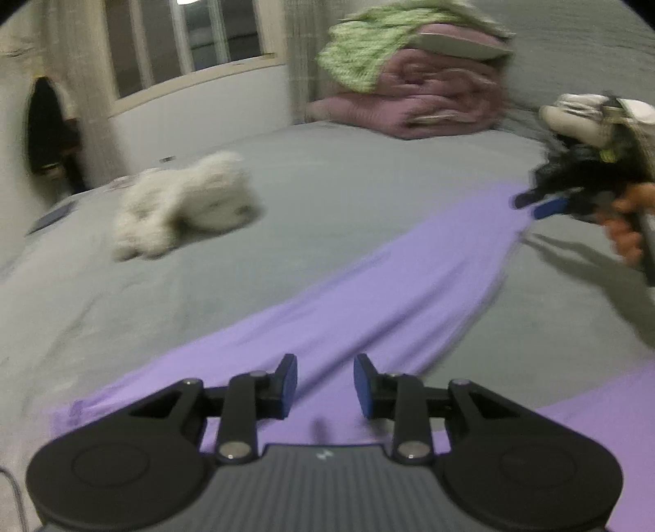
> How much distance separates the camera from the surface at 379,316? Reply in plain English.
The camera is separated from the surface at 379,316 by 0.261 m.
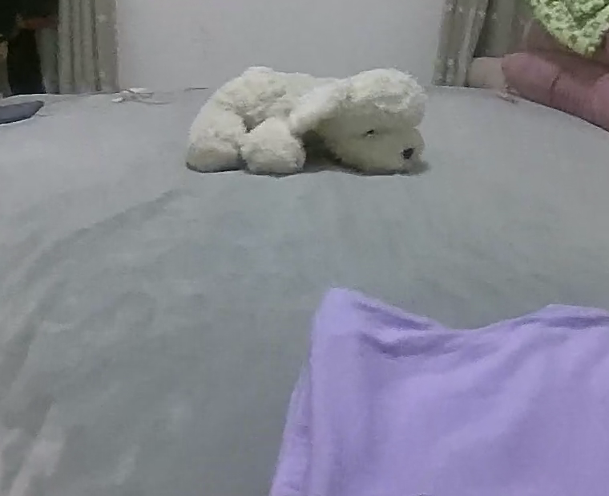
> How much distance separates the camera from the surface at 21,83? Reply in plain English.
The camera is separated from the surface at 21,83 by 2.356 m.
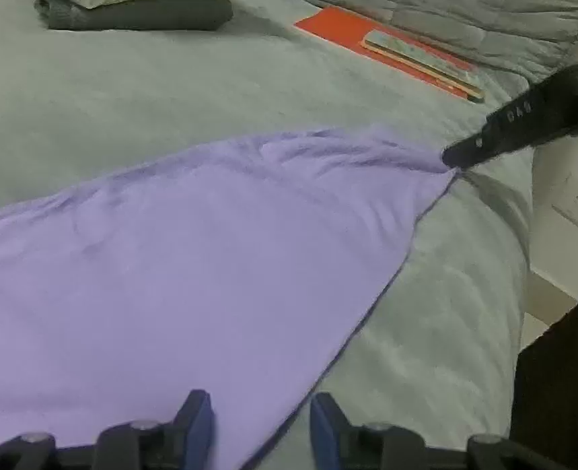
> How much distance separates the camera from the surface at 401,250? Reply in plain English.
The camera is separated from the surface at 401,250 by 0.262 m.
